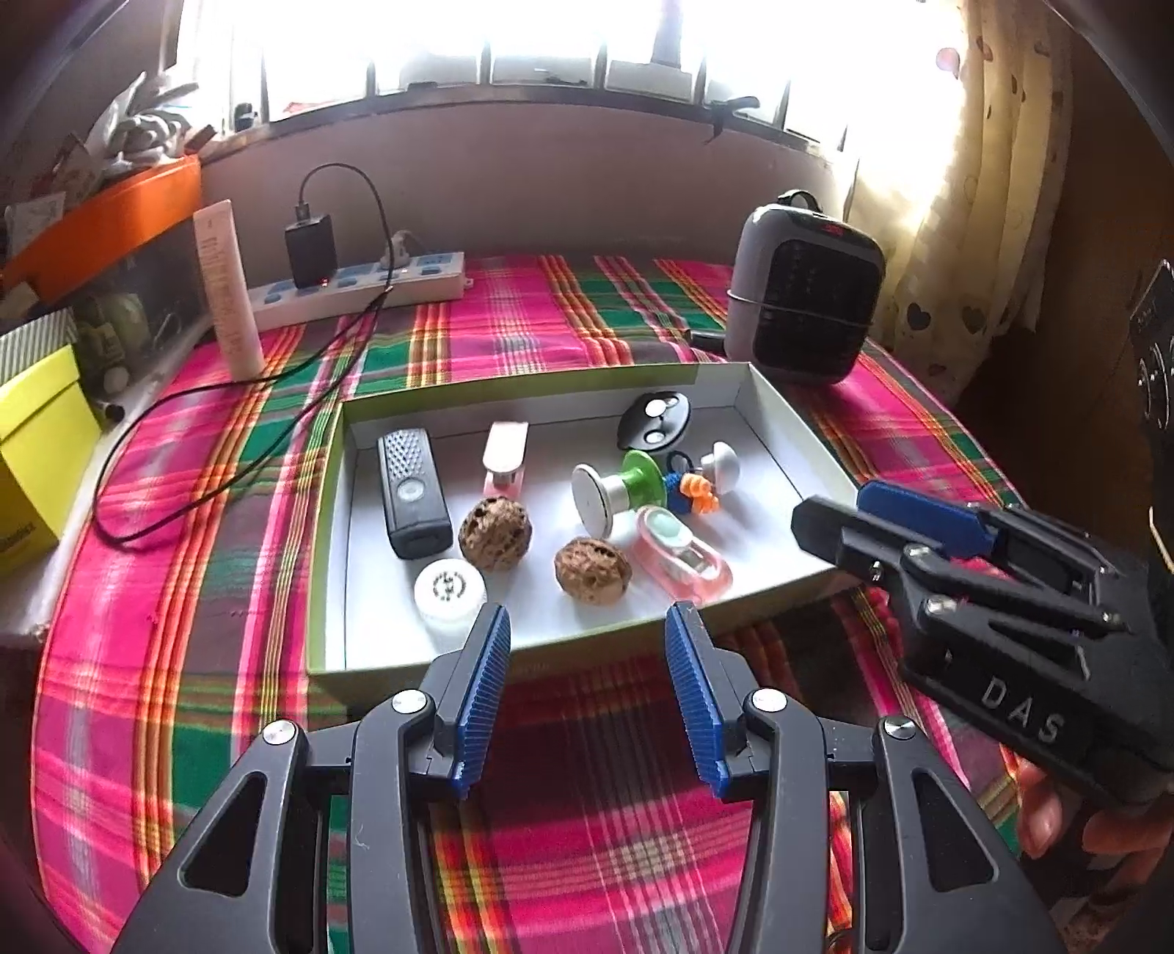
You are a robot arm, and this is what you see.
the brown nut at 593,571 measured width - 3.0 cm
the box at 368,643 camera distance - 15.8 cm
further back: the plaid cloth at 588,839 or the brown nut at 593,571 - The brown nut
